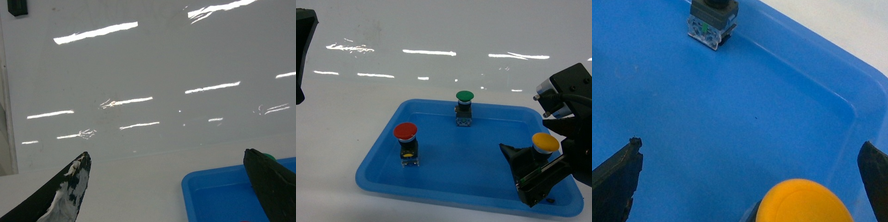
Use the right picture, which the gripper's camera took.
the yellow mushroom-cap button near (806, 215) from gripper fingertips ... 1.2 inches
